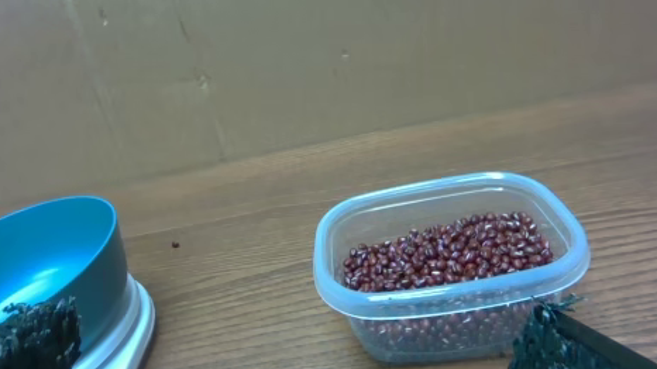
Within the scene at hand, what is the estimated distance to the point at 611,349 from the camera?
3.00 inches

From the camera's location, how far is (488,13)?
551 millimetres

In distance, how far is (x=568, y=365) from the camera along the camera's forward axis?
0.08 meters

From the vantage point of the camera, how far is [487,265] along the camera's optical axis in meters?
0.29

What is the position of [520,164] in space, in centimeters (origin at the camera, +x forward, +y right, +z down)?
(47.9, 19.6, -2.2)

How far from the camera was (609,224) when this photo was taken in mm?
376

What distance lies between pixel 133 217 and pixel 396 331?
39.7cm

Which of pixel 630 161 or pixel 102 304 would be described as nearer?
pixel 102 304

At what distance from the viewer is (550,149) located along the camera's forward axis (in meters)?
0.49

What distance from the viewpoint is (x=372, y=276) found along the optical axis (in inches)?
12.39

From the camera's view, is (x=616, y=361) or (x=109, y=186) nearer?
(x=616, y=361)

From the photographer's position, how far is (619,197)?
40.1cm

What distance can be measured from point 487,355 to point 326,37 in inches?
16.12

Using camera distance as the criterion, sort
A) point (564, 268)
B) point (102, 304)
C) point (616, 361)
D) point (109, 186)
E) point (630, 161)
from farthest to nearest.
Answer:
point (109, 186)
point (630, 161)
point (102, 304)
point (564, 268)
point (616, 361)

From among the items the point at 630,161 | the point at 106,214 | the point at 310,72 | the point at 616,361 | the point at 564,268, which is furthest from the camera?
the point at 310,72

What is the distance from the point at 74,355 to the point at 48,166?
25.99 inches

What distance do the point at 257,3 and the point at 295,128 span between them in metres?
0.17

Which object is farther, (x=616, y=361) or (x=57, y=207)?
(x=57, y=207)

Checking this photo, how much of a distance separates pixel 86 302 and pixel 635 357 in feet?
0.98

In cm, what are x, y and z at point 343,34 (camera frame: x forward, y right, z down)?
(56.1, 1.8, -18.7)

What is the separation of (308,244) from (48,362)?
351 millimetres

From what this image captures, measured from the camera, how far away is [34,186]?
0.66 metres

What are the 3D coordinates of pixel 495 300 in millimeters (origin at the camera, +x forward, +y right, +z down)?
(250, 87, 61)
